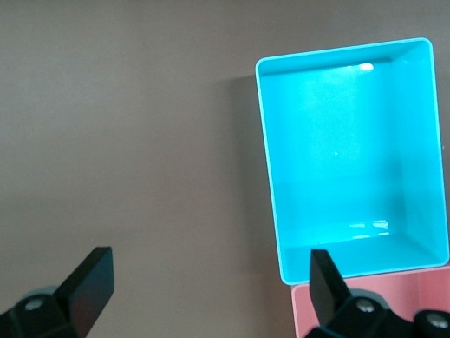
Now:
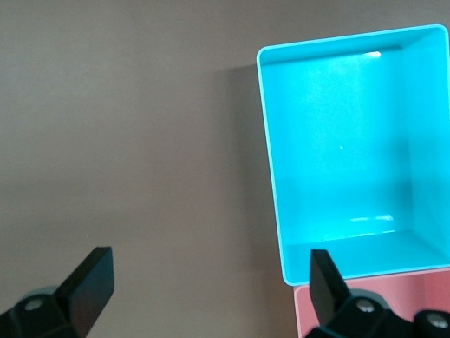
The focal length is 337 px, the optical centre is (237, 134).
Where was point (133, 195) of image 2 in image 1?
[138, 199]
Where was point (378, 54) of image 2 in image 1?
[369, 65]
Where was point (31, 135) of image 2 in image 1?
[40, 142]
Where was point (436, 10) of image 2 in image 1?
[423, 25]
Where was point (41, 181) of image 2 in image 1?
[48, 186]
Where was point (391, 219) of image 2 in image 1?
[385, 223]
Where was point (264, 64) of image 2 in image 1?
[262, 75]
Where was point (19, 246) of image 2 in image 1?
[26, 249]
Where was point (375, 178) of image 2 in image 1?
[368, 183]
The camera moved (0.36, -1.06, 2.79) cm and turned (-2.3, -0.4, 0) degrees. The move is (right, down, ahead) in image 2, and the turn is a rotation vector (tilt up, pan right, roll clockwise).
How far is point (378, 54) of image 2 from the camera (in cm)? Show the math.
In image 1: (369, 65)
Lens distortion: small
Without the rotation = (369, 65) rotated by (2.3, 0.4, 0) degrees = (373, 51)
Disparity in x = 373 − 378 = -5 px, too small to triangulate
Depth by eye ≈ 51.7 cm
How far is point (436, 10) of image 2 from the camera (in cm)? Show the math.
In image 1: (423, 25)
Lens distortion: small
Without the rotation = (423, 25) rotated by (2.3, 0.4, 0) degrees = (429, 9)
Disparity in x = 429 − 436 = -7 px, too small to triangulate
Depth by eye ≈ 51.0 cm
